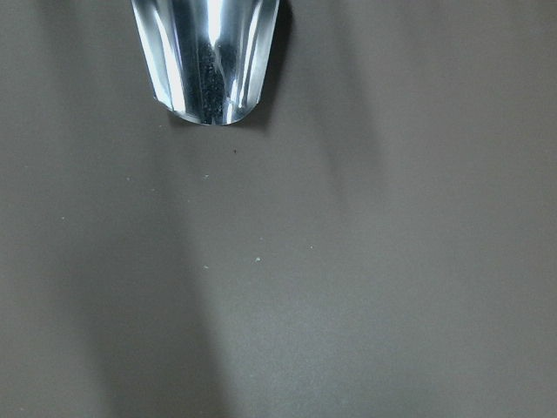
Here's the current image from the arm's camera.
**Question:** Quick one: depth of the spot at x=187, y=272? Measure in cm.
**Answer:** 29.4

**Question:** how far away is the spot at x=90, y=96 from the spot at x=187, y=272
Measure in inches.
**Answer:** 5.6

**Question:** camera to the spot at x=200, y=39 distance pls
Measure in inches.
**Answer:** 10.2

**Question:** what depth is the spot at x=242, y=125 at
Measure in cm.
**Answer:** 28.8

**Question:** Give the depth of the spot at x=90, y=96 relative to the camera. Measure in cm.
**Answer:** 28.4

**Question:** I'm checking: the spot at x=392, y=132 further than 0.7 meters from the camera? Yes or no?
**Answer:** no

